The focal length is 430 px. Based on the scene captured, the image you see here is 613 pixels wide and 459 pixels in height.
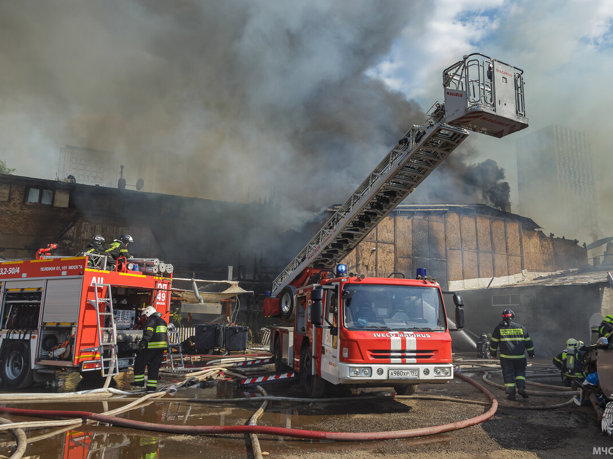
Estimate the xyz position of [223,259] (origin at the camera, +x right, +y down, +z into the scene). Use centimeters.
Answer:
(-473, 173, 2457)

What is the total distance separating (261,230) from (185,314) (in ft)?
27.0

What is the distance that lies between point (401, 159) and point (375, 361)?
13.7ft

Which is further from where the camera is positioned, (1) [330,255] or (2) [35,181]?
(2) [35,181]

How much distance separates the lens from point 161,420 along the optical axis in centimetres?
552

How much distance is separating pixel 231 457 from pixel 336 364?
2.14 meters

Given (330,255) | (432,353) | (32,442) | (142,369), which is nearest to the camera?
(32,442)

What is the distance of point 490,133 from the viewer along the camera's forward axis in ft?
24.8

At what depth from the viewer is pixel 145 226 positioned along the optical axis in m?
24.1

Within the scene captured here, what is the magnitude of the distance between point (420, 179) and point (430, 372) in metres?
4.28

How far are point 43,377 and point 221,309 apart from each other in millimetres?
8431

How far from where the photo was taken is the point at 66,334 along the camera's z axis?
7396mm

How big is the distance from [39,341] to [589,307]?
16.4 meters

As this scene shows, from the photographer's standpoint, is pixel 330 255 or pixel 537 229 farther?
pixel 537 229

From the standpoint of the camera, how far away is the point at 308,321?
24.7 ft

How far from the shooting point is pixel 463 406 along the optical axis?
6.40m

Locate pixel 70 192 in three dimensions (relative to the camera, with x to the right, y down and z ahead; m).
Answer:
(-12.83, -2.01, 23.50)

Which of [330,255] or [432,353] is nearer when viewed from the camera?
[432,353]

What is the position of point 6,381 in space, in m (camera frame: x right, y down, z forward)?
(-5.41, 2.74, 7.81)

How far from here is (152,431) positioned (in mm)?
5054

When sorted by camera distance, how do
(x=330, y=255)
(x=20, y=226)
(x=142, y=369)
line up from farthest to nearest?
1. (x=20, y=226)
2. (x=330, y=255)
3. (x=142, y=369)

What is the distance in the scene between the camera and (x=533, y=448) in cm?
445

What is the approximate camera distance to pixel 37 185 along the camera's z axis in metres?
23.1
